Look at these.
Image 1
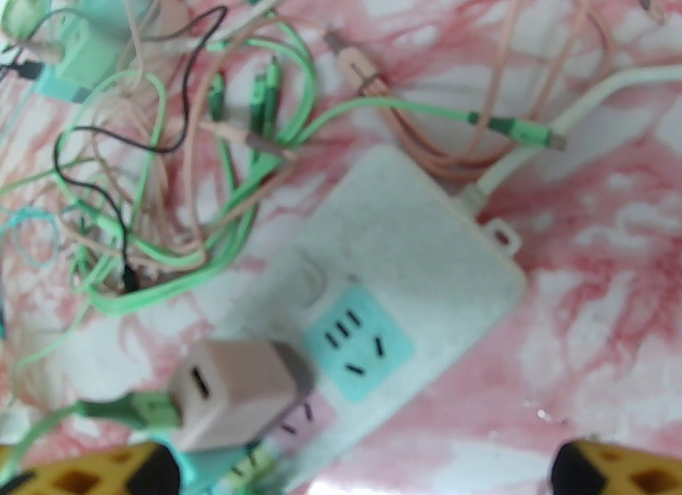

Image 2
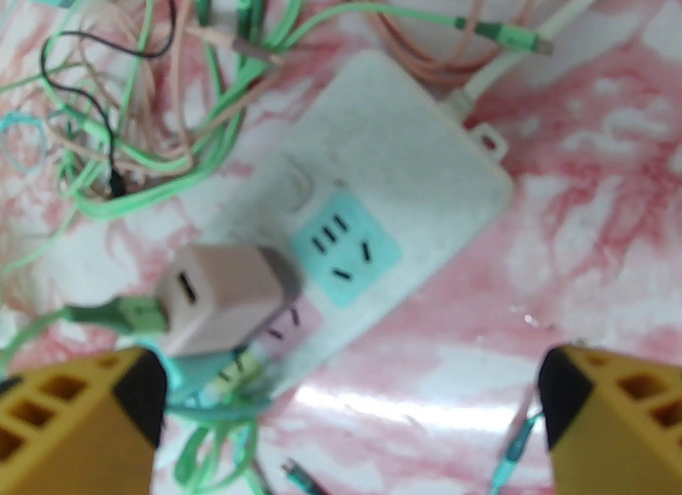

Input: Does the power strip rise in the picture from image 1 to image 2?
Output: Yes
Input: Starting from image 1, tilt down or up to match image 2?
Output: Down
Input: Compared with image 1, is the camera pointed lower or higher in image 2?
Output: Lower
